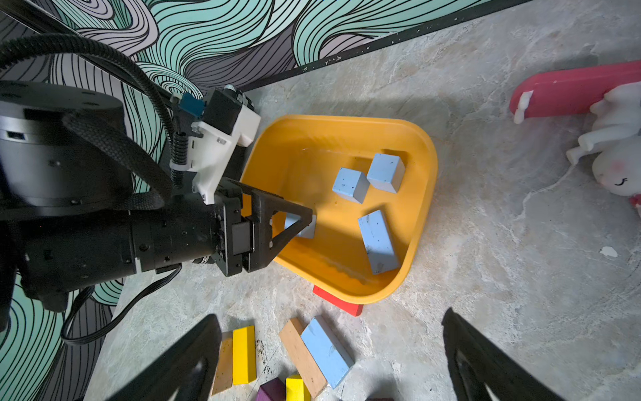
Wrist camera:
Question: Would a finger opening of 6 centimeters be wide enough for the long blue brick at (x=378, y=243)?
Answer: Yes.

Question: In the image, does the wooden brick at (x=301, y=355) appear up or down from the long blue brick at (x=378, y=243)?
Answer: Down.

